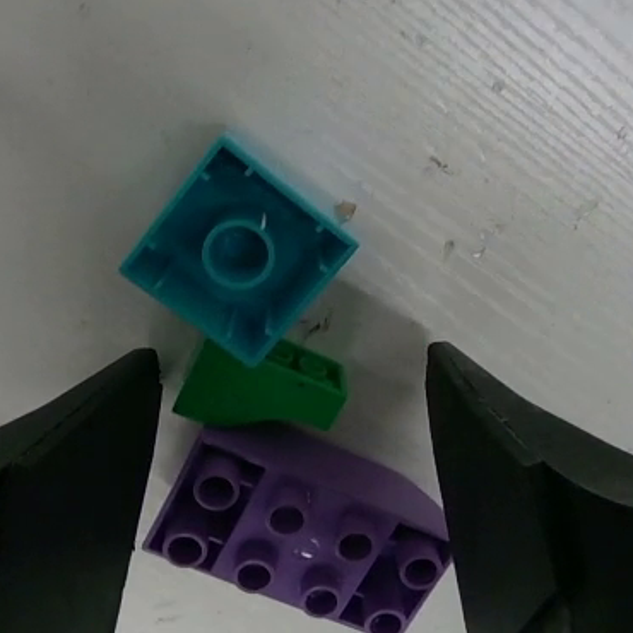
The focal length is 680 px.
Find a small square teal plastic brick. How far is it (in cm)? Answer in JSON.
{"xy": [238, 254], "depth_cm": 12.5}
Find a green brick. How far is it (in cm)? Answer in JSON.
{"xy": [300, 387], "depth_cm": 13.8}
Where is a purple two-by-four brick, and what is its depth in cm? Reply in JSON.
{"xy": [272, 510], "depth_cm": 13.9}
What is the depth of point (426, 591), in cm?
14.9
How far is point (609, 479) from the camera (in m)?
0.075
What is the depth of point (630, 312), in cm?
15.3
